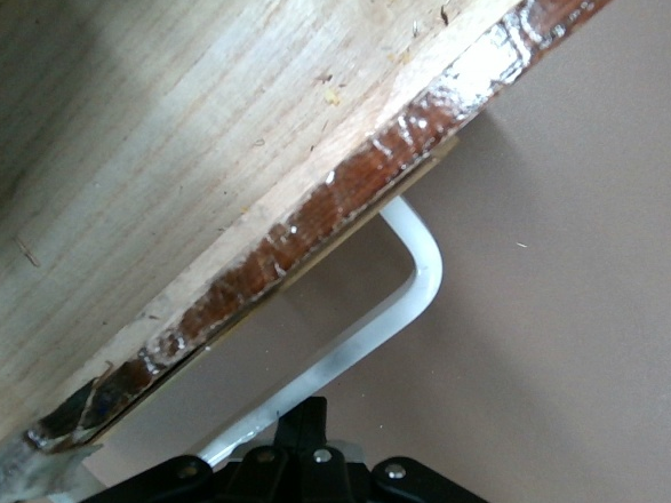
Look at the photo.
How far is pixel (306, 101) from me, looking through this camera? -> 19.0 cm
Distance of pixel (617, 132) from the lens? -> 24.4 cm
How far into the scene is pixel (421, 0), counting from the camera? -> 17.4 cm
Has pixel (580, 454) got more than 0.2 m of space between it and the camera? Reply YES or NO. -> YES
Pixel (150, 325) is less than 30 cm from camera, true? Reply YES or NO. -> YES
